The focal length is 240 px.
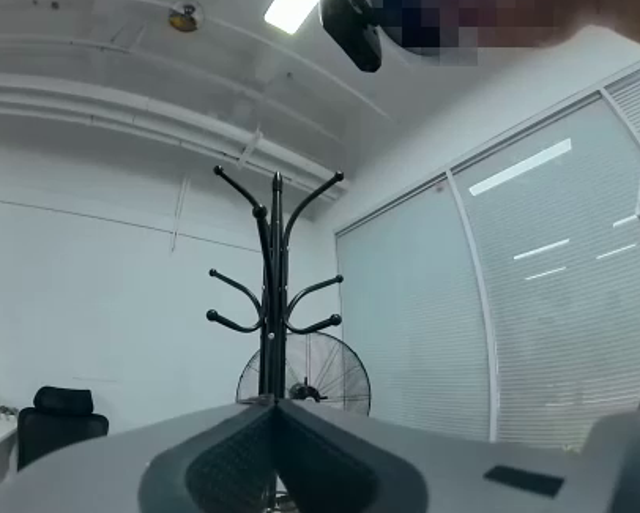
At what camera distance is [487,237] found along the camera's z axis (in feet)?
4.121

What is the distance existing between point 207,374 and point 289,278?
40.06 inches

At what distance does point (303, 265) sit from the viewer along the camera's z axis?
7.074 ft

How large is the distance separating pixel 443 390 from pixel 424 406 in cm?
15.6

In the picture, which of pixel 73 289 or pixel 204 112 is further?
pixel 204 112

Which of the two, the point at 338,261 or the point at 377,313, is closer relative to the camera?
the point at 377,313

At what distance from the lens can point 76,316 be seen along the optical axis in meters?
0.947

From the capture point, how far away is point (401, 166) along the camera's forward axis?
184.2 centimetres

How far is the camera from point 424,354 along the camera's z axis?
1.355 metres

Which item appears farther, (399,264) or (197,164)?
(197,164)

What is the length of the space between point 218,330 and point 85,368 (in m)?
0.912

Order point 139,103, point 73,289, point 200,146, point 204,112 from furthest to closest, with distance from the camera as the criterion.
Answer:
point 204,112 → point 200,146 → point 139,103 → point 73,289

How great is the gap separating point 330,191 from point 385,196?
1.807 ft

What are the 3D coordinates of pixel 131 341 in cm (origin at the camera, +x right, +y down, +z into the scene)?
(-115.7, 51.1, 112.0)

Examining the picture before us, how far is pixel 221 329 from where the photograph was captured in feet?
5.011

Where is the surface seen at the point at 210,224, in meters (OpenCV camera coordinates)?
(-0.871, -0.273, 1.786)

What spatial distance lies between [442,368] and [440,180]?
3.882ft

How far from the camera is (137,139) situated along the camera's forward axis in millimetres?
1601

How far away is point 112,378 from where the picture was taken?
0.962 meters

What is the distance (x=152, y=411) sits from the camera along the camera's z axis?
1030 mm

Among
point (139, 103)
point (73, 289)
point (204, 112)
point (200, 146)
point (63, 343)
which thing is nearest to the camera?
point (63, 343)

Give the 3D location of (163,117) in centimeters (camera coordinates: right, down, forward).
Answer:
(-99.5, -97.6, 128.7)

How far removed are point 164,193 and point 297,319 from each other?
4.819ft
